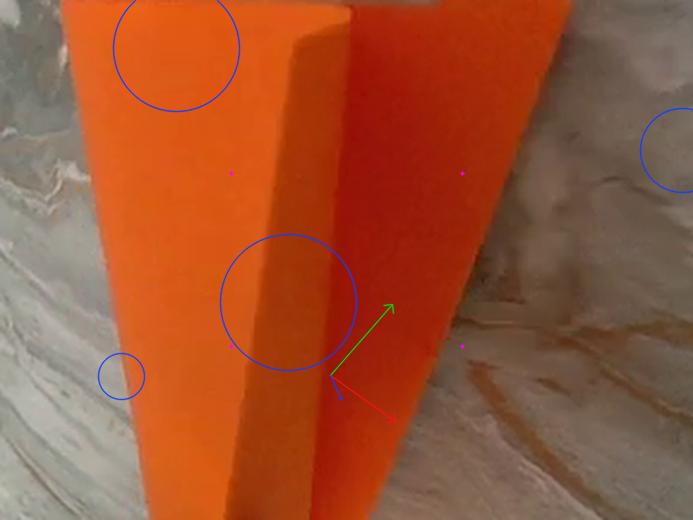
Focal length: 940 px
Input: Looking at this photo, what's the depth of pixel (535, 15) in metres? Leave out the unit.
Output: 0.094
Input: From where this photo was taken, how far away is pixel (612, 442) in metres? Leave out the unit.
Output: 0.110
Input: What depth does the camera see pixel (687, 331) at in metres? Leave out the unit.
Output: 0.100
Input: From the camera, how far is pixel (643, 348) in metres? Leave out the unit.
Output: 0.103
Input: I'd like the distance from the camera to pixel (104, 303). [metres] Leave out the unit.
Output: 0.164
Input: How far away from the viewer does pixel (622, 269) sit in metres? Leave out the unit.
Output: 0.101
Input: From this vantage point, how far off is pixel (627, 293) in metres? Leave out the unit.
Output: 0.102
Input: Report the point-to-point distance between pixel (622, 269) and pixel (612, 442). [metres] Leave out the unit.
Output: 0.021
